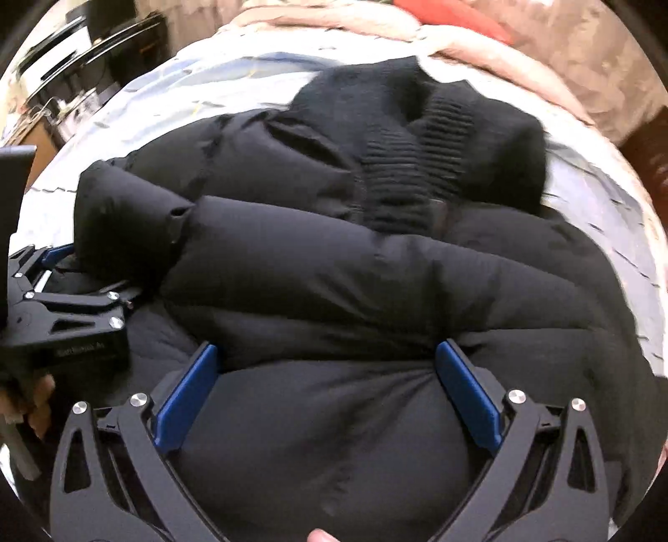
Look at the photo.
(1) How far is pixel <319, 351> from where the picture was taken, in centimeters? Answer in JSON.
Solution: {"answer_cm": 11}
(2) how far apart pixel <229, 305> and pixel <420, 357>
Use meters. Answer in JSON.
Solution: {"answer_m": 0.10}
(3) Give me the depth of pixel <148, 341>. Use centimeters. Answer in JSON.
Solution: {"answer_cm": 12}
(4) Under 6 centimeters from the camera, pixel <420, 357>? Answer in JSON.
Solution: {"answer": false}
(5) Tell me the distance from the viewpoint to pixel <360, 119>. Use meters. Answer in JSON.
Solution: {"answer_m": 0.21}
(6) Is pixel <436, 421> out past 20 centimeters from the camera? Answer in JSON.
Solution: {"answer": false}
